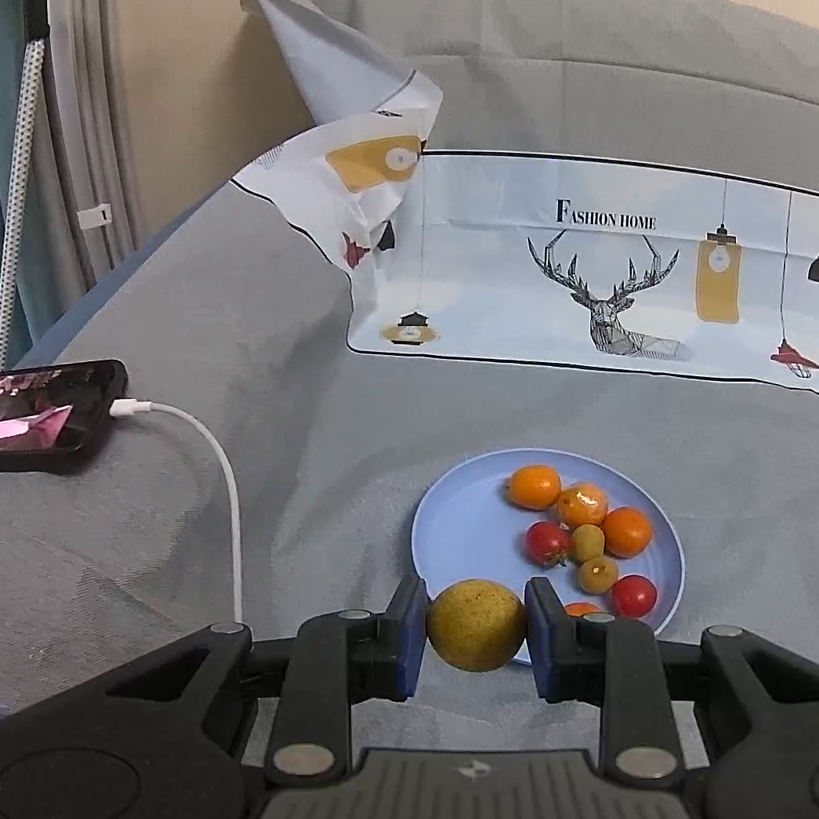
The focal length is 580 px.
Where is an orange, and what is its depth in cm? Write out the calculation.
Pixel: (628, 532)
Endpoints: (623, 506), (631, 556)
Size in pixels = sqrt((631 - 623)^2 + (556 - 506)^2) = 51 px
Physical size ≈ 3.8 cm
Distance from the camera = focal length * physical size / size in pixels = 580 * 3.8 / 51 = 43.2 cm
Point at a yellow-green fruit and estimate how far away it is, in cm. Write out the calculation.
Pixel: (476, 624)
Endpoints: (476, 579), (476, 671)
Size in pixels = 671 - 579 = 92 px
Physical size ≈ 2.2 cm
Distance from the camera = focal length * physical size / size in pixels = 580 * 2.2 / 92 = 13.9 cm
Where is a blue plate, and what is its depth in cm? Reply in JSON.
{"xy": [466, 532], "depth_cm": 42.8}
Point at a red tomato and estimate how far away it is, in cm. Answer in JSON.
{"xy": [632, 596], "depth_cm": 37.8}
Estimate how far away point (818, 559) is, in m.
0.433
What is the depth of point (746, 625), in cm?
38.3
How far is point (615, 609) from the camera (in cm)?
38.6
